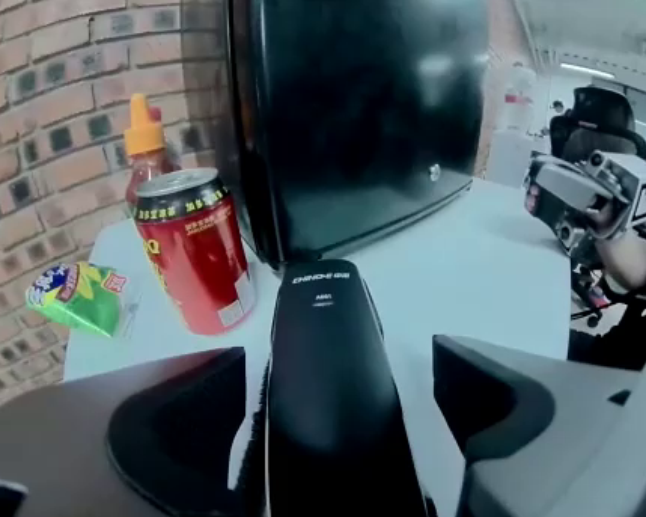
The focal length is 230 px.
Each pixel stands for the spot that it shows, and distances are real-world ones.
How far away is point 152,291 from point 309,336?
0.648ft

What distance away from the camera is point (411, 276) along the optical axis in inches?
8.43

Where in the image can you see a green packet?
[82,297]

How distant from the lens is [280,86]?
4.78 inches

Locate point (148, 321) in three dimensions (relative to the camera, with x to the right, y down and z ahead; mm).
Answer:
(-156, 59, 177)

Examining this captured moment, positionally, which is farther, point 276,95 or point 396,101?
point 396,101

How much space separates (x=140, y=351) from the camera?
0.499ft

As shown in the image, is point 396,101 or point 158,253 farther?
point 396,101

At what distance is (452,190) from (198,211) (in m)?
0.345

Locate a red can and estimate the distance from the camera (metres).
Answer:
[191, 253], 0.125 metres

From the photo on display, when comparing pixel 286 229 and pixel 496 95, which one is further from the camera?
pixel 496 95

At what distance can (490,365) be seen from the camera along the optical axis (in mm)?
64

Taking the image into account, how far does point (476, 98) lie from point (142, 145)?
0.429m

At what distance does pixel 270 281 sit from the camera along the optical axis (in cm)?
21.7

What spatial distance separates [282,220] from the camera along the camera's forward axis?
0.560 feet

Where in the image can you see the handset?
[324,455]

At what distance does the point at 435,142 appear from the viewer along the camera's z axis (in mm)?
234

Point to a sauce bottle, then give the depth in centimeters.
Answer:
(145, 148), 13.5 centimeters

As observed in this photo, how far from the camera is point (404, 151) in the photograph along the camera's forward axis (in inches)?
8.16

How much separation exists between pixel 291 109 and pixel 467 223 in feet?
0.937

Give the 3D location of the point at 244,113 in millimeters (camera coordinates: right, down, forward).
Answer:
(-57, -101, 138)
